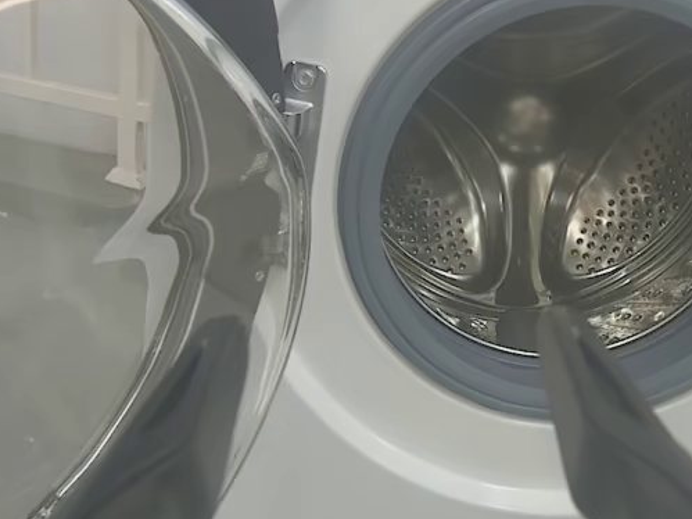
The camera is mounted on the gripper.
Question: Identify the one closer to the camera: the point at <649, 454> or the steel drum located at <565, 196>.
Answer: The point at <649, 454>

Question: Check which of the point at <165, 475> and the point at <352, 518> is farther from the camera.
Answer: The point at <352, 518>

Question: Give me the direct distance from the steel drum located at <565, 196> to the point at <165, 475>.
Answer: About 0.780 m

